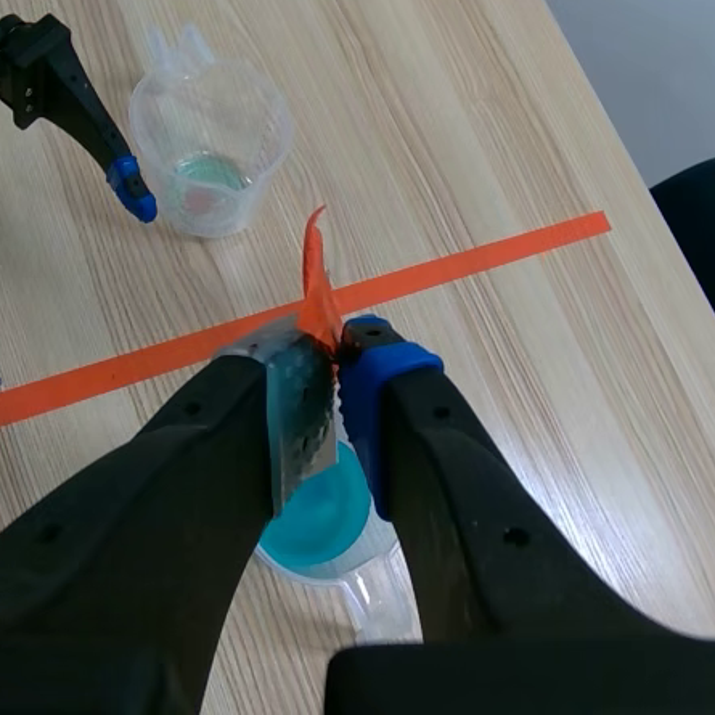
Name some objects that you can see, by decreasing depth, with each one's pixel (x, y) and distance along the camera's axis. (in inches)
- clear plastic measuring cup: [211, 132], 17.4 in
- clear plastic measuring cup: [330, 534], 15.2 in

